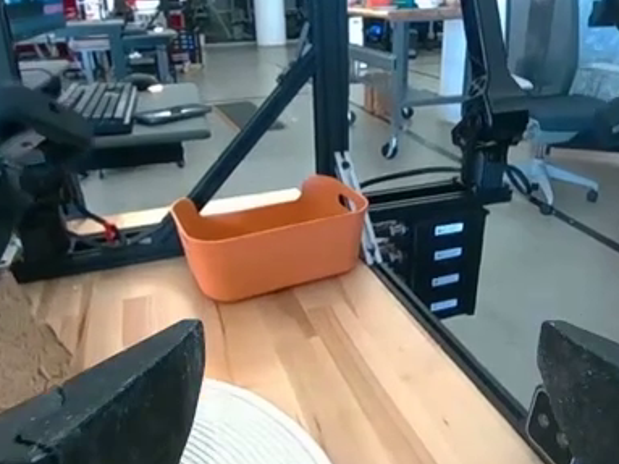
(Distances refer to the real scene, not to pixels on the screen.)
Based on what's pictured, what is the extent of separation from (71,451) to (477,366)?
426 mm

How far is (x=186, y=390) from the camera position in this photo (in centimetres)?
9.5

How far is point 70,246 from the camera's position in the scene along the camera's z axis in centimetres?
64.7

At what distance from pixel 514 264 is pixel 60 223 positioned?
2.099 meters

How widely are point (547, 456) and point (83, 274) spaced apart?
524mm

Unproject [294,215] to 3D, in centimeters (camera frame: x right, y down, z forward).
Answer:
(-1.8, -2.0, 68.4)

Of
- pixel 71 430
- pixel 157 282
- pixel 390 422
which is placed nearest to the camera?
pixel 71 430

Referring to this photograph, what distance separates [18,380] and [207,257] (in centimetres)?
23.4

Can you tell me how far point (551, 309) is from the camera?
6.512 feet

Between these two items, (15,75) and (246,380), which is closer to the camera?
(246,380)

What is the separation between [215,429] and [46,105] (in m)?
0.247

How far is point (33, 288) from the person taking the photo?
59.8cm

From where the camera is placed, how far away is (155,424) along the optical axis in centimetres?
8.3

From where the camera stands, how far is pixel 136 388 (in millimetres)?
77

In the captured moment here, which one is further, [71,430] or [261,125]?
[261,125]

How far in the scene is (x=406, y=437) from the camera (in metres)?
0.373

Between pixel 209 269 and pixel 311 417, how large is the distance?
19.7cm

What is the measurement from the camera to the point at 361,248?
0.627m

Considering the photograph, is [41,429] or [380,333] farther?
[380,333]

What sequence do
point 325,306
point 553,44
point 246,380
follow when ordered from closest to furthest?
point 246,380
point 325,306
point 553,44

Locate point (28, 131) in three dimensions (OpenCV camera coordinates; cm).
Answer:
(-15.2, -5.4, 28.9)

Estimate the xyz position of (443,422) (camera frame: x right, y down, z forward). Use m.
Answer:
(0.101, 0.143, 0.384)

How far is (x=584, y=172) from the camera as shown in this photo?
345.0 centimetres
